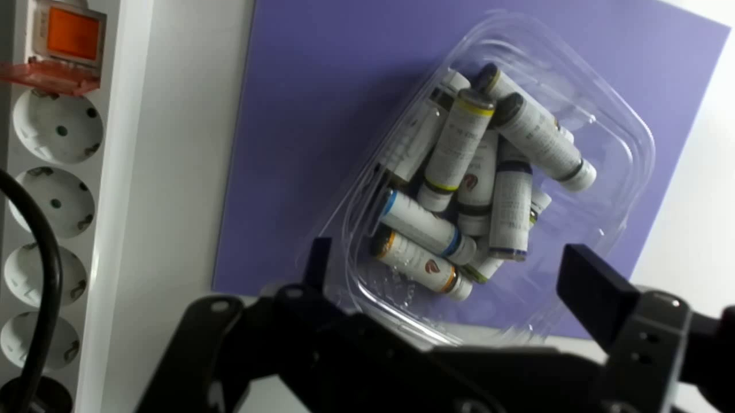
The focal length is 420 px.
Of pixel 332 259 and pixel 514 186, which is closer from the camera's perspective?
pixel 514 186

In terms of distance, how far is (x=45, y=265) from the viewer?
0.599 ft

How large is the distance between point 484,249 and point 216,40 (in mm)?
220

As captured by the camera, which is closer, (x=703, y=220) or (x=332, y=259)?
(x=332, y=259)

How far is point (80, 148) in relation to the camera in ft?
0.768

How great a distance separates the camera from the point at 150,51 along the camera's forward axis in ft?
0.810

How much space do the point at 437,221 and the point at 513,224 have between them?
0.048 metres

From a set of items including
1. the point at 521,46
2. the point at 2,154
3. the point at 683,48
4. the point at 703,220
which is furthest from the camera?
the point at 703,220

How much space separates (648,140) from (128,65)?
0.353 m

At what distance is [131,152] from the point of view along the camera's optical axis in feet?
0.838

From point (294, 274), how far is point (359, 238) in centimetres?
5.3

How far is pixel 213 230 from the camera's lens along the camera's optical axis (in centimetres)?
28.3

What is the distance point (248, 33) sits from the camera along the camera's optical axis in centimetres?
25.3

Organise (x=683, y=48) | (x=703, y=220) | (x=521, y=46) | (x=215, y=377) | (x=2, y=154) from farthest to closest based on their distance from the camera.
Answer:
(x=703, y=220) > (x=683, y=48) > (x=521, y=46) > (x=2, y=154) > (x=215, y=377)

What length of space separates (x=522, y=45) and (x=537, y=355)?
0.791ft

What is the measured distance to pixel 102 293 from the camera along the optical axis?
261mm

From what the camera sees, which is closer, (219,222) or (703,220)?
(219,222)

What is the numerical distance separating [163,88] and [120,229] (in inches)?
3.65

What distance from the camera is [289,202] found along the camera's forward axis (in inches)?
11.25

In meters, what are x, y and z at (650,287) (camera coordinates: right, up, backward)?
(0.240, -0.068, -0.362)

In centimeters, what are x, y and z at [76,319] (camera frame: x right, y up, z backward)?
(-16.9, -6.4, -24.3)

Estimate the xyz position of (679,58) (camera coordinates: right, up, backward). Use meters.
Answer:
(0.223, 0.109, -0.304)

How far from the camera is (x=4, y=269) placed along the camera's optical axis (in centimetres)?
23.0
